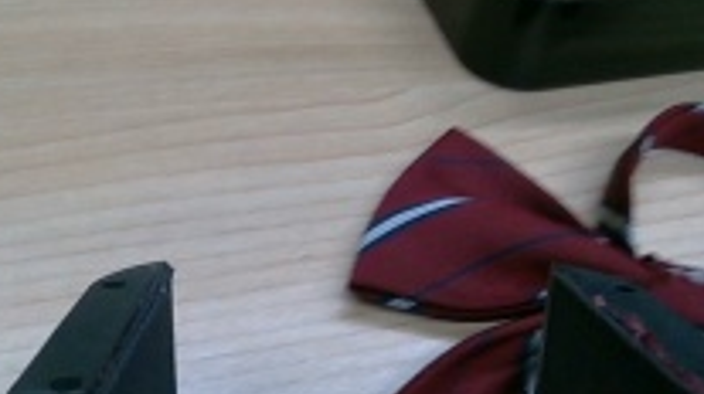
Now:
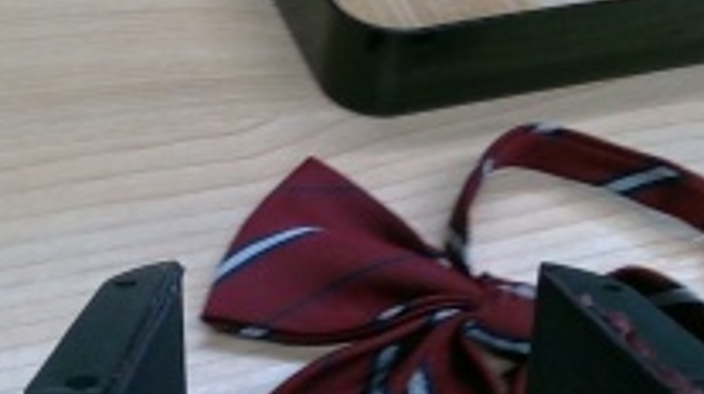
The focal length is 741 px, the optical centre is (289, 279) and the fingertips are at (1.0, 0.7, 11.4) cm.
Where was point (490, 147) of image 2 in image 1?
[647, 126]
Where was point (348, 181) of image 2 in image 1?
[494, 154]
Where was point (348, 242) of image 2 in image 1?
[499, 217]
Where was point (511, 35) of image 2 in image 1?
[661, 11]
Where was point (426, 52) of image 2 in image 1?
[571, 26]
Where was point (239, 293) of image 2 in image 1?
[386, 264]
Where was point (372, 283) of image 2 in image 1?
[527, 260]
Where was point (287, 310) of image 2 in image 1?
[437, 284]
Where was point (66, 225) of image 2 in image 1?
[202, 185]
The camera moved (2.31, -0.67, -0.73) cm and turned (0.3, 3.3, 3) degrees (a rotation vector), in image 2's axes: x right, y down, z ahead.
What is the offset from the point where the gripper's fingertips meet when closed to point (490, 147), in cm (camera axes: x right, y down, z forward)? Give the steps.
Same point in image 1: (647, 126)
Lens distortion: small
With the camera's turn undone = (647, 126) rotated by (-0.3, -3.3, -3) degrees = (587, 117)
Parallax in x = 587 − 490 = 97 px
Pixels from centre = 587 − 289 = 298 px
Depth = (focal length × move right − pixels from centre × move ahead) / parallax = (741 × 2.31 − 298 × (-0.73)) / 97 = (1711.71 − (-217.54)) / 97 = 1929.25 / 97 = 19.9 cm
Right of the camera = (x − centre x) × depth / focal length = (490 − 289) × 19.9 / 741 = 5.4 cm
Down from the camera = (y − centre y) × depth / focal length = (147 − 279) × 19.9 / 741 = -3.5 cm
From the fingertips = (right, down, depth) − fingertips = (5.4, -3.5, 19.9) − (1.0, 0.7, 11.4) = (4.4, -4.2, 8.5) cm
Would the fingertips close on that exact spot? no
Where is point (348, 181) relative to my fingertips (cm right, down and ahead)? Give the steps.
Same point in image 1: (494, 154)
Lens distortion: small
With the camera's turn undone = (494, 154) rotated by (-0.3, -3.3, -3) degrees = (442, 150)
Parallax in x = 442 − 348 = 94 px
Pixels from centre = 442 − 289 = 153 px
Depth = (focal length × move right − pixels from centre × move ahead) / parallax = (741 × 2.31 − 153 × (-0.73)) / 94 = (1711.71 − (-111.69)) / 94 = 1823.4 / 94 = 19.4 cm
Right of the camera = (x − centre x) × depth / focal length = (348 − 289) × 19.4 / 741 = 1.5 cm
Down from the camera = (y − centre y) × depth / focal length = (181 − 279) × 19.4 / 741 = -2.6 cm
From the fingertips = (right, down, depth) − fingertips = (1.5, -2.6, 19.4) − (1.0, 0.7, 11.4) = (0.5, -3.3, 8.0) cm
Would the fingertips close on that exact spot? no
